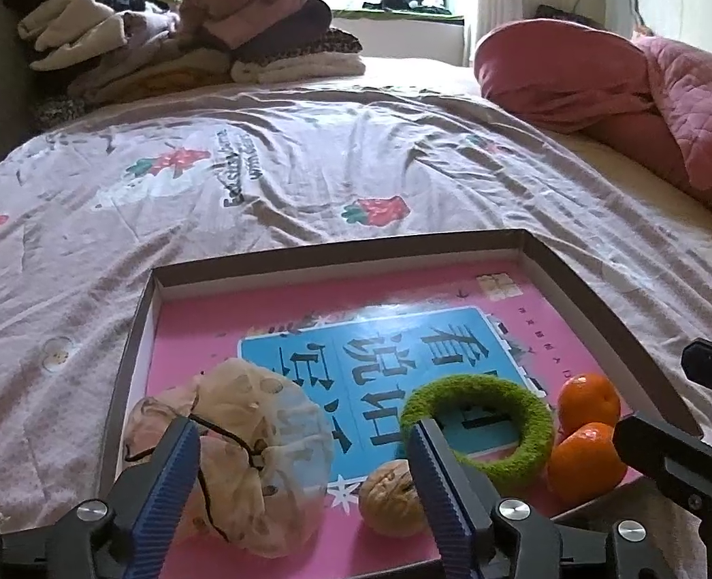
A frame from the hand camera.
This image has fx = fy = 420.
**camera distance: the point at <77, 359> less than the point at <37, 432>?
A) Yes
B) No**
B) No

**Give me the depth of the point at <270, 361>.
A) 24.8 cm
B) 46.5 cm**
A) 24.8 cm

**Tell me if the point at <456, 507> is beyond 10 cm from the camera.
A) Yes
B) No**
B) No

**Who is nearer to the camera, the point at <393, 79> or the point at <141, 353>?
A) the point at <141, 353>
B) the point at <393, 79>**
A) the point at <141, 353>

**I need to know if the point at <408, 47> is closer than 400 cm to the camera.
A) No
B) Yes**
B) Yes

